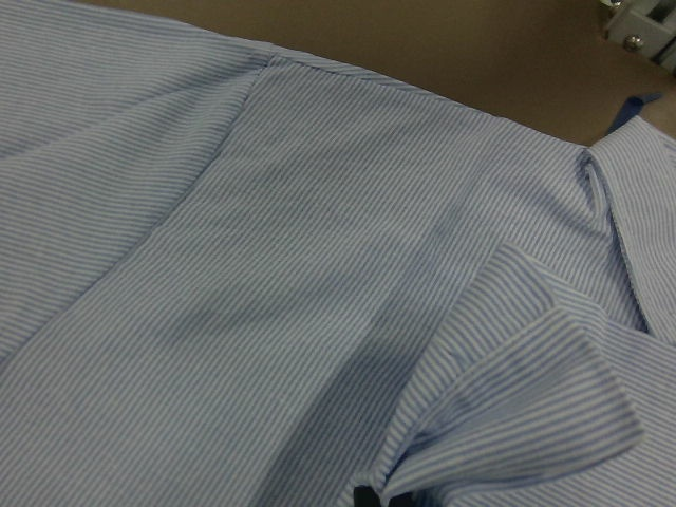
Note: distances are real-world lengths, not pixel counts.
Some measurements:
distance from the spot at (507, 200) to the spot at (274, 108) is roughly 12.9 cm
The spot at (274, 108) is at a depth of 25.5 cm.
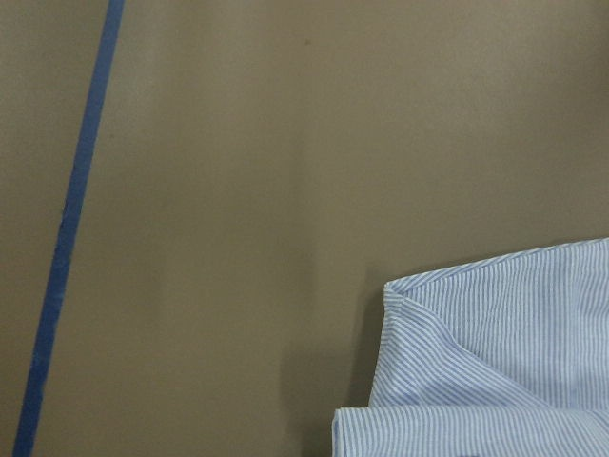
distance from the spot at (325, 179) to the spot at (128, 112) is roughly 12.2 cm
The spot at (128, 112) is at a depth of 25.9 cm.
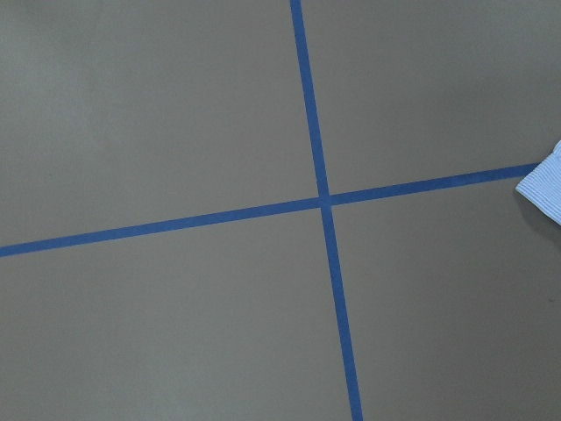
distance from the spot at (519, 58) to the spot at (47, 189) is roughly 46.2 cm
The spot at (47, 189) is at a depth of 40.7 cm.
